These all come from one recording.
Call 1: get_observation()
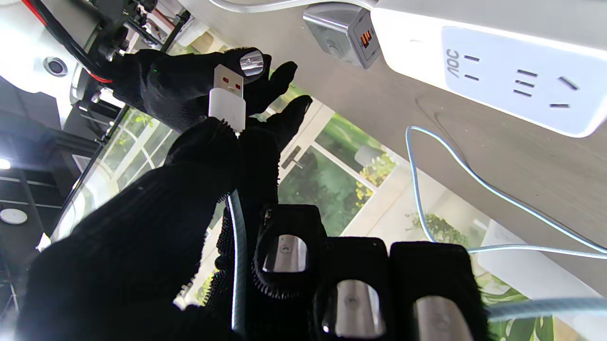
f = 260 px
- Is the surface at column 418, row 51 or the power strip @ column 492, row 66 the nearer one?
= power strip @ column 492, row 66
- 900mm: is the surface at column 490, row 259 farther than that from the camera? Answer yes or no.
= No
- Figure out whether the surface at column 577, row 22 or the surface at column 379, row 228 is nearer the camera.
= surface at column 577, row 22
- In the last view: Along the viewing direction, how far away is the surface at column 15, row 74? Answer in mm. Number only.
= 166
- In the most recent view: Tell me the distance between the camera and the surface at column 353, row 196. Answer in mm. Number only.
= 599
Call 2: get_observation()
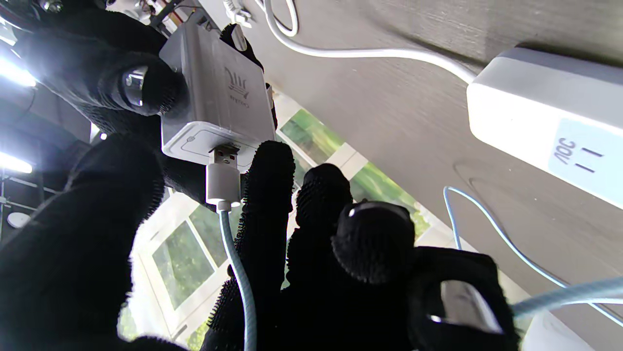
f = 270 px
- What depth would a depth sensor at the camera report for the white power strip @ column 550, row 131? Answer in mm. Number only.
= 116
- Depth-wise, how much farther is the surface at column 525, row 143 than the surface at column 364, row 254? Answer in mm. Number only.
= 71
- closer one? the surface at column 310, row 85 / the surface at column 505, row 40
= surface at column 505, row 40
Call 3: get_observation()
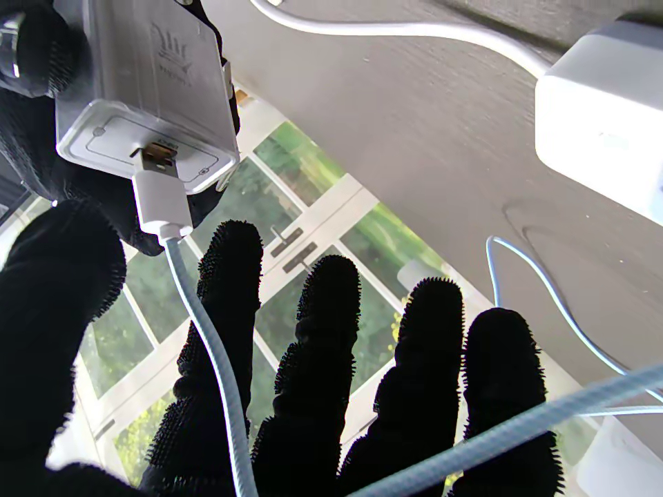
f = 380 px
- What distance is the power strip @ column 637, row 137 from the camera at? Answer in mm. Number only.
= 125
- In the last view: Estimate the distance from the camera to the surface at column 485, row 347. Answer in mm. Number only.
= 113
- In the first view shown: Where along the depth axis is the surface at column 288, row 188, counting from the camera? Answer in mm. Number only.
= 680
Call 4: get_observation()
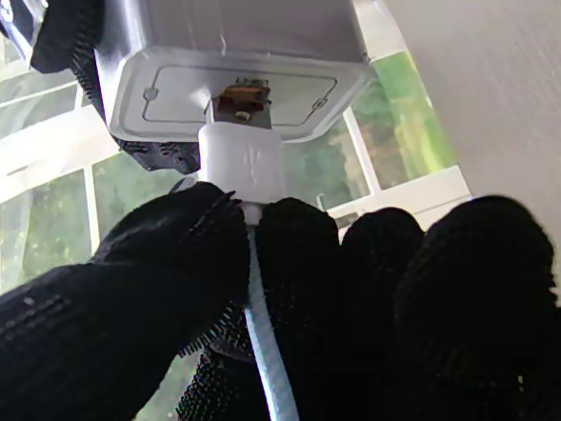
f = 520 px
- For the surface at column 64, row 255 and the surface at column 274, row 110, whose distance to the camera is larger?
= surface at column 64, row 255
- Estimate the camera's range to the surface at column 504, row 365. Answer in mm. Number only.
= 72
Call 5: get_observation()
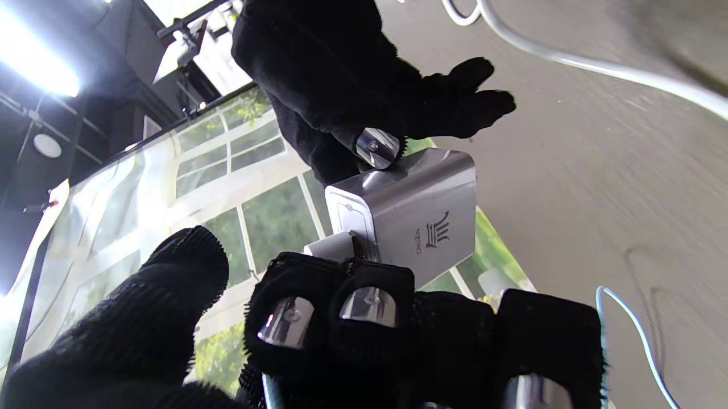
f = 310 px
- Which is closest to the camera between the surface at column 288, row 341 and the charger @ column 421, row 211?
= surface at column 288, row 341
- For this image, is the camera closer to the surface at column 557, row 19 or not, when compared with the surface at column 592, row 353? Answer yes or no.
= No
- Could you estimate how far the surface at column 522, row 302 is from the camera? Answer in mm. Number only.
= 69
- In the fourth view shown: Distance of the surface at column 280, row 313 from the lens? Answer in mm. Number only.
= 97
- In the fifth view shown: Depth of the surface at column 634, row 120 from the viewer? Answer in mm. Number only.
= 188
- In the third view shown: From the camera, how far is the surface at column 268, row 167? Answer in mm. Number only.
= 735
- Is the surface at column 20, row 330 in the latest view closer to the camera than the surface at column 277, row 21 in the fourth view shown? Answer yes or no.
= No
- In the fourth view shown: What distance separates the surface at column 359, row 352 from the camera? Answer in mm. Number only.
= 96
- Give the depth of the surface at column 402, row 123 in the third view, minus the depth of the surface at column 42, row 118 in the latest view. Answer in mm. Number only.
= -2246
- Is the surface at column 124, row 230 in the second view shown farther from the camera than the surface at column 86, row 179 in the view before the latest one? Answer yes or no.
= No
